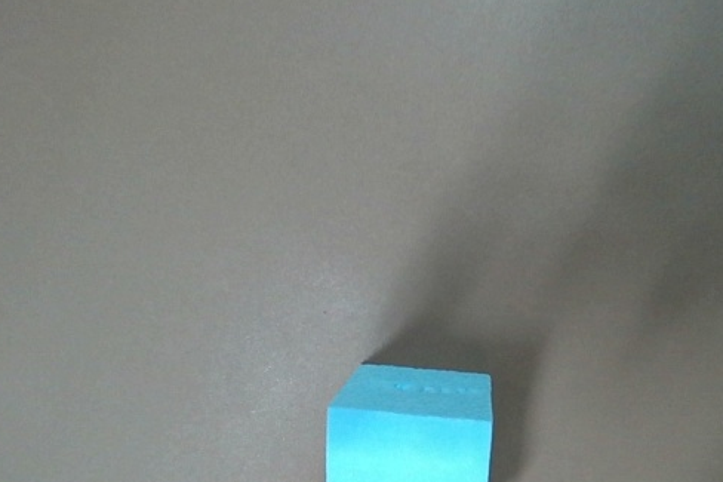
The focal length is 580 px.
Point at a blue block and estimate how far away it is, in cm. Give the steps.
Location: (408, 429)
Edge pixels: (326, 461), (487, 475)
Apparent size = √((487 − 326)² + (475 − 461)²) = 162 px
Actual size ≈ 5.8 cm
Distance = focal length × actual size / apparent size = 580 × 5.8 / 162 = 20.8 cm
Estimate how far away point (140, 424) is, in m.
0.28
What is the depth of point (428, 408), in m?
0.21
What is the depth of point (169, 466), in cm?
28.3
